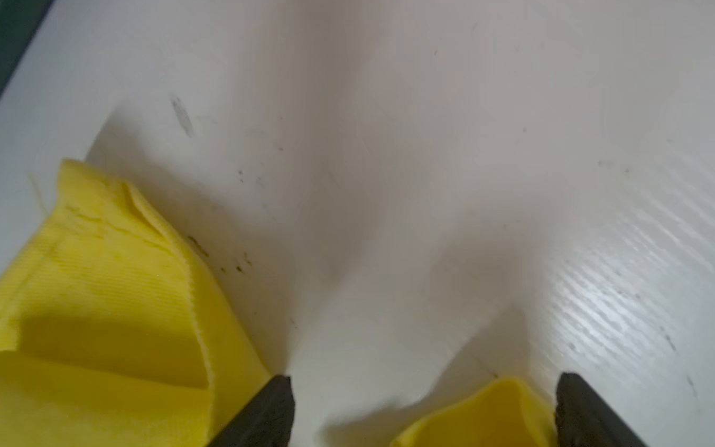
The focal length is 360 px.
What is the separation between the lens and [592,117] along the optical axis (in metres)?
0.095

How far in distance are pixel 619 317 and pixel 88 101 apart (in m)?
0.197

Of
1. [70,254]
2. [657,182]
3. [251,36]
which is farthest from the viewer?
[70,254]

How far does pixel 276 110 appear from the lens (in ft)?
0.416

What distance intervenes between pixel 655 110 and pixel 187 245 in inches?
6.00

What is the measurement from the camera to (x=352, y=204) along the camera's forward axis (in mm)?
122

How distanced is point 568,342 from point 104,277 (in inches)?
6.32

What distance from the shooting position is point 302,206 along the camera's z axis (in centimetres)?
12.8

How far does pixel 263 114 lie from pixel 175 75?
3.6 cm

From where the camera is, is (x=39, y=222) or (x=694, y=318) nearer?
(x=694, y=318)

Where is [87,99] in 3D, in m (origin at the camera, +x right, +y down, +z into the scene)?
(-0.096, -0.044, 0.148)

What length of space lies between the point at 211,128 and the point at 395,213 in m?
0.071

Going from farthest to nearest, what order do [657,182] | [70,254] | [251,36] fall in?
[70,254] > [251,36] > [657,182]

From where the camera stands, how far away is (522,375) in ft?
0.362

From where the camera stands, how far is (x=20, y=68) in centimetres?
15.6

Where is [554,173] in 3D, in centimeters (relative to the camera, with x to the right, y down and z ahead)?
(6.1, -1.5, 10.0)

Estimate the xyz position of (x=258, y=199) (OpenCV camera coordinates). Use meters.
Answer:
(-0.033, -0.008, 0.132)

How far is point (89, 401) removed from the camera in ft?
0.425

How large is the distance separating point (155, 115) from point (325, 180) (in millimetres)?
67

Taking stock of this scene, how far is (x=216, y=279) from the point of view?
0.460 feet

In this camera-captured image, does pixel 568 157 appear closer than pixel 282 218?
Yes

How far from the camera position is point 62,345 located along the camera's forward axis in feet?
0.506
